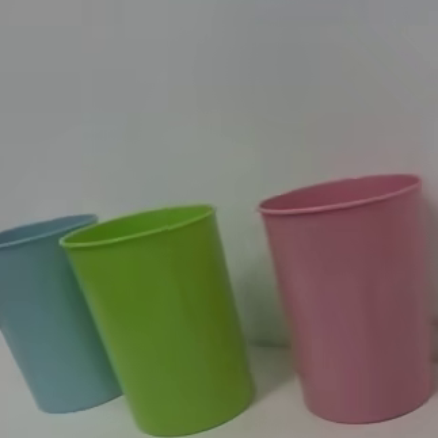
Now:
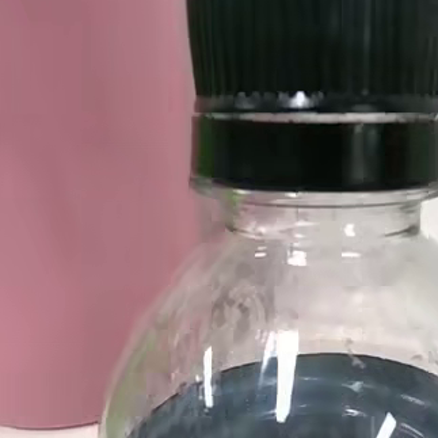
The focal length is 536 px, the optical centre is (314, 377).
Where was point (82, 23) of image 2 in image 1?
[392, 248]
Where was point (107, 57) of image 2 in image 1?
[400, 257]
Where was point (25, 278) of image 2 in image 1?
[359, 348]
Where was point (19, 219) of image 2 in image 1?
[361, 323]
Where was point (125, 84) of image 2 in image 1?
[405, 265]
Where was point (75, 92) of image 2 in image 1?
[387, 272]
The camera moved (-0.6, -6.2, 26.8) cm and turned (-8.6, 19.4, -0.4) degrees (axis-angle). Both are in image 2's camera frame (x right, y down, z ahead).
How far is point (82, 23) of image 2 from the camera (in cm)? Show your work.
Same point in image 1: (392, 248)
Lens distortion: too large to triangulate
Depth by eye ≈ 18.5 cm
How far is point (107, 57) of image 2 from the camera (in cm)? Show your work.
Same point in image 1: (400, 257)
Lens distortion: too large to triangulate
Depth by eye ≈ 19.7 cm
